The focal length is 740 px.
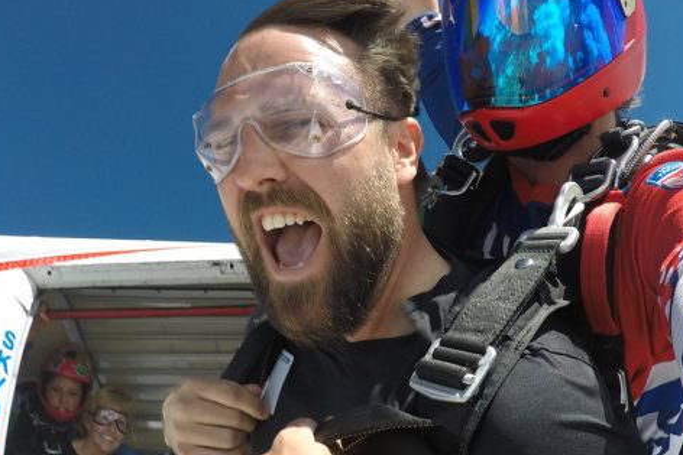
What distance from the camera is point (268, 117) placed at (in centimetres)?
161

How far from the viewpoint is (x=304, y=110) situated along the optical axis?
158 cm

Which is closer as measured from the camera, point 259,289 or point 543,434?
point 543,434

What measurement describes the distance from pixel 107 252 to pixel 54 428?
119 centimetres

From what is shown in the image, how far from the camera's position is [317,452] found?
1.17 m

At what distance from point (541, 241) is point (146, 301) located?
307cm

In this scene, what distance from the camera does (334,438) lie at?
47.3 inches

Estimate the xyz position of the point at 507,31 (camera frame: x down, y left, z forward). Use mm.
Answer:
(-510, -428, 1886)

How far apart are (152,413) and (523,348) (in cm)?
400

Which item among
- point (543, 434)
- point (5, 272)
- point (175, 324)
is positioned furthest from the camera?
point (175, 324)

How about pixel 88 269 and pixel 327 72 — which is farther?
pixel 88 269

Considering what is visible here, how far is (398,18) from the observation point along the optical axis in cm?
186

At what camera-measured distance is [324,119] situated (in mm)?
1589

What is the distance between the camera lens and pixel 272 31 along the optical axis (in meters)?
1.71

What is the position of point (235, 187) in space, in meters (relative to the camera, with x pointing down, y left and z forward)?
(-0.09, 0.24, 1.63)

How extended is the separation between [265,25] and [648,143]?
35.4 inches

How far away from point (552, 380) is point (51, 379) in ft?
12.3

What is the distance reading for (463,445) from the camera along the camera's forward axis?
1.17 metres

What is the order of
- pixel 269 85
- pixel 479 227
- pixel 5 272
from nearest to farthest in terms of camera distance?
pixel 269 85 < pixel 479 227 < pixel 5 272

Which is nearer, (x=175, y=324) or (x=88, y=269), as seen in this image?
(x=88, y=269)

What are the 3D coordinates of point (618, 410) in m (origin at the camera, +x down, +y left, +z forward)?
(0.32, -0.49, 1.31)

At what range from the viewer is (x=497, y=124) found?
191 centimetres

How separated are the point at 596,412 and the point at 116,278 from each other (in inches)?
100
